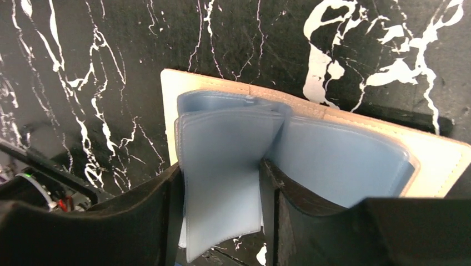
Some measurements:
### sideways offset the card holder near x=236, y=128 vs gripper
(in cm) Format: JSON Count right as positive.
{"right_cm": 0.8}

